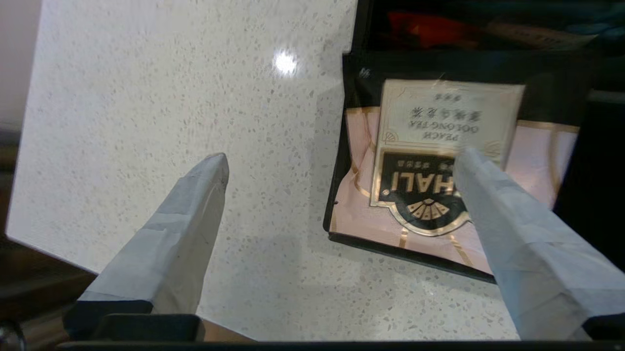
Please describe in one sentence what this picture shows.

Two gripper fingers wrapped in pale material are positioned over a speckled white surface, with a pink and black packet of peach oolong tea beneath the right finger and a dark container at the upper right.

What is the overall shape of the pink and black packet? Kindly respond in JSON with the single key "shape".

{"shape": "rectangular"}

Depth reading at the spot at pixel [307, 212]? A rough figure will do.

0.24m

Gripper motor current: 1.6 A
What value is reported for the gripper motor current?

The reported gripper motor current is 1.6 A.

